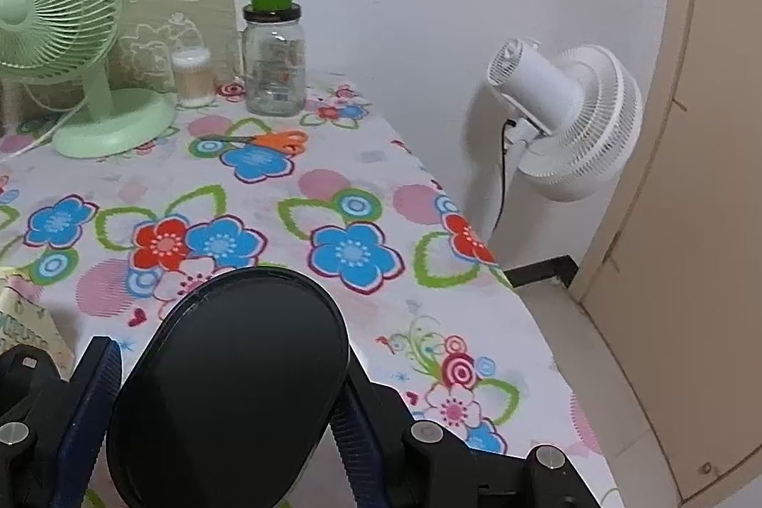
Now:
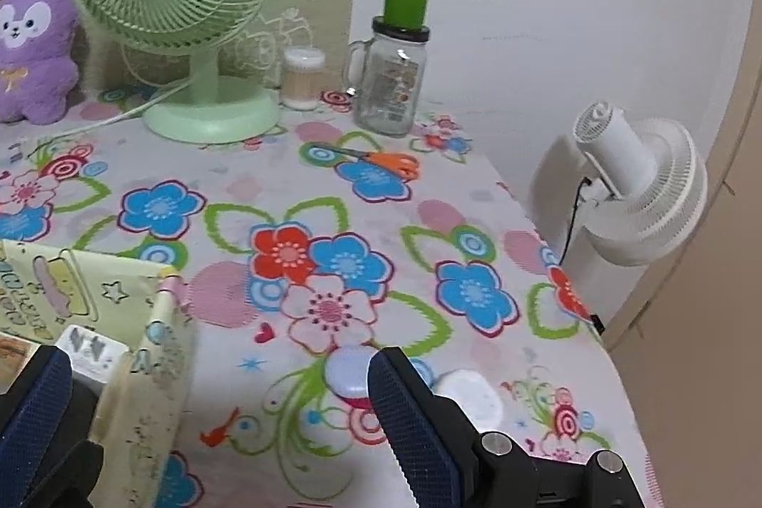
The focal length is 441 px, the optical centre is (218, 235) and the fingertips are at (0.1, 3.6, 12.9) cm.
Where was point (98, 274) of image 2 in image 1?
out of view
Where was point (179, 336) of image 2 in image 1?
[29, 323]
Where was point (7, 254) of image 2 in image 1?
out of view
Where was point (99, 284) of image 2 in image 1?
out of view
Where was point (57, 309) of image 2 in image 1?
out of view
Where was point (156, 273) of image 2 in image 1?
[4, 274]
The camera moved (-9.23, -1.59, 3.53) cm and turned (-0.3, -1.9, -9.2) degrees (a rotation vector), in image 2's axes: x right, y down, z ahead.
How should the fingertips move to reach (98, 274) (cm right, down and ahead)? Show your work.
Match in image 1: out of view, so can't triangulate
Depth by eye ~ 21.5 cm
Right of the camera = (x - centre x) * depth / focal length = (98 - 218) * 21.5 / 441 = -5.9 cm
Down from the camera = (y - centre y) * depth / focal length = (274 - 235) * 21.5 / 441 = 1.9 cm
Offset = (right, down, depth) - fingertips = (-5.9, 1.9, 21.5) - (0.1, 3.6, 12.9) = (-6.0, -1.7, 8.6) cm
Would closing now pinch that exact spot? no
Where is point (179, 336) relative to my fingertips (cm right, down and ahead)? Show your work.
Match in image 1: (29, 323)
Lens distortion: too large to triangulate
Depth by eye ~ 21.0 cm
Right of the camera = (x - centre x) * depth / focal length = (179 - 218) * 21.0 / 441 = -1.9 cm
Down from the camera = (y - centre y) * depth / focal length = (336 - 235) * 21.0 / 441 = 4.8 cm
Offset = (right, down, depth) - fingertips = (-1.9, 4.8, 21.0) - (0.1, 3.6, 12.9) = (-2.0, 1.2, 8.1) cm
Would closing now pinch that exact spot? no
